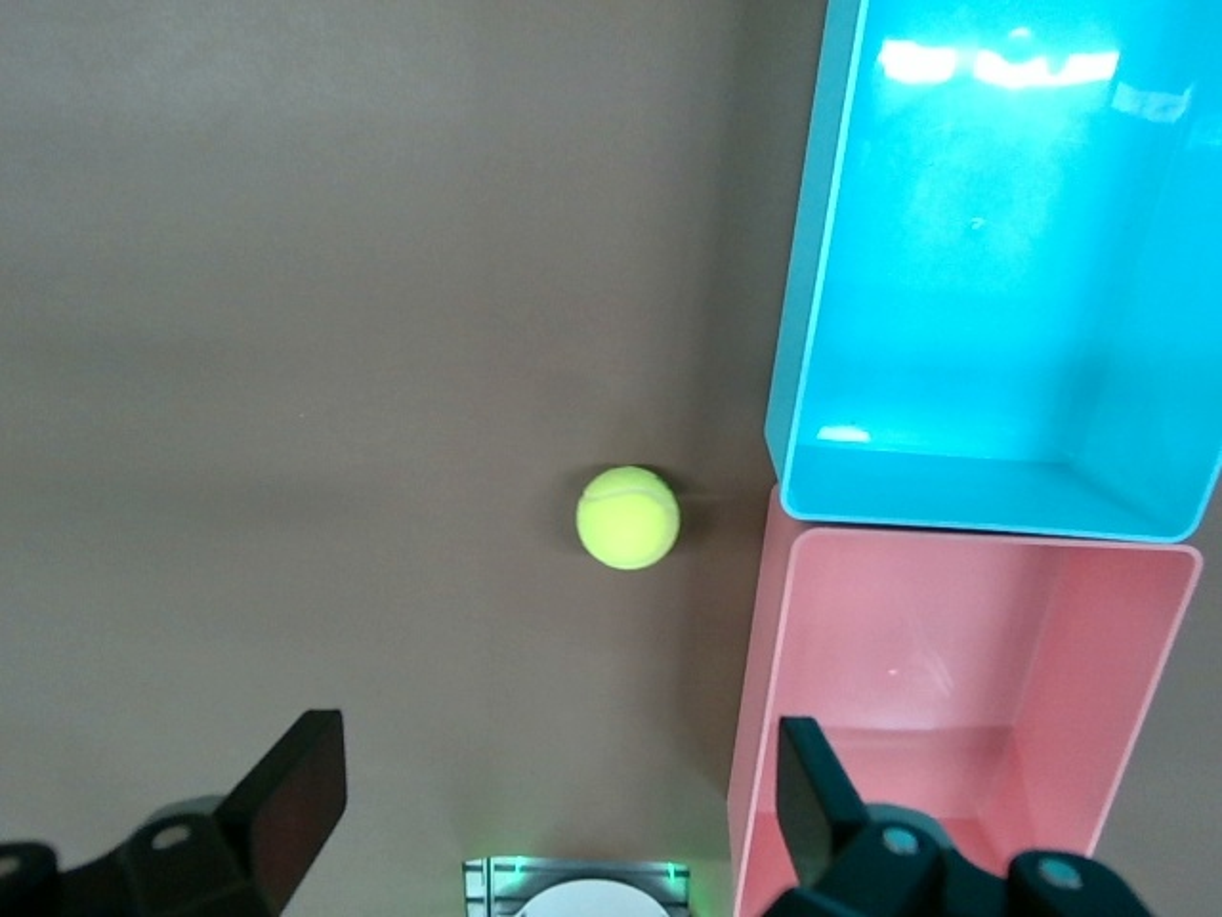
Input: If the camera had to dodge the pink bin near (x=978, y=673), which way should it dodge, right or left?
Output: Left.
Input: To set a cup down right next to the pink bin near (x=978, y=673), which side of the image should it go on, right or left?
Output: Right.
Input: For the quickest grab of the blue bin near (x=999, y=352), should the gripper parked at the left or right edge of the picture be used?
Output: Right.
